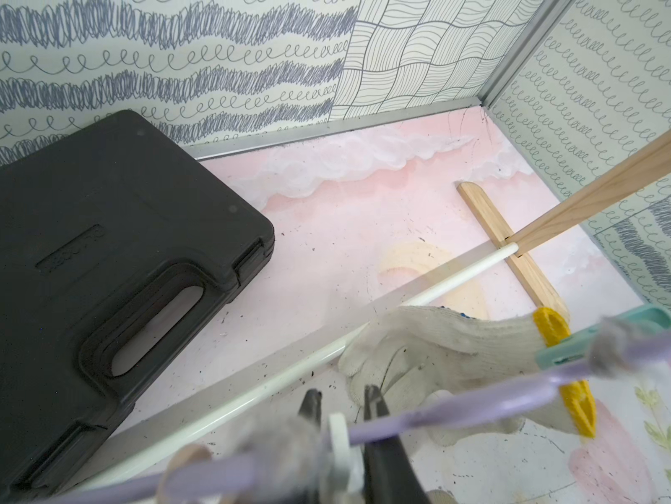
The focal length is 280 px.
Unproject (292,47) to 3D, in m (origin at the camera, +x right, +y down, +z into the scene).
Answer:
(-0.049, -0.218, 0.318)

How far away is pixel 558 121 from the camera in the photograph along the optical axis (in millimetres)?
519

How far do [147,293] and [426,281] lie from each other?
0.29 meters

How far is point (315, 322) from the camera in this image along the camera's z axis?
11.52 inches

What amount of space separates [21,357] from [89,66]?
0.736 feet

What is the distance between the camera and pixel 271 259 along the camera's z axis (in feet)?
1.02

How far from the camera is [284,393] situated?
0.850 feet

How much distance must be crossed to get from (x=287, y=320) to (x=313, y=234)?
0.326 feet

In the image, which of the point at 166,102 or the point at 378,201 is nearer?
the point at 166,102

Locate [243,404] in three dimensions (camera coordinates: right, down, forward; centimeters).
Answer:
(-7.2, 11.3, 22.8)

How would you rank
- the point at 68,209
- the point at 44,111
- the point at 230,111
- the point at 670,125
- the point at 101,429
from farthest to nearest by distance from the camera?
the point at 670,125 > the point at 230,111 > the point at 44,111 > the point at 68,209 > the point at 101,429

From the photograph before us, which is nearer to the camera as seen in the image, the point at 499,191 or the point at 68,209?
the point at 68,209

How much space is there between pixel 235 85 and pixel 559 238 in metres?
0.52

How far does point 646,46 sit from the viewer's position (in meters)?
0.40

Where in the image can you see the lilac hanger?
(467,403)

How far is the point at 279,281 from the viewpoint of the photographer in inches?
11.87

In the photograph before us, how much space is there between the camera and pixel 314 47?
0.33 metres

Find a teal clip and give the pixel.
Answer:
(572, 349)

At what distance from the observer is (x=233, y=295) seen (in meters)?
0.26
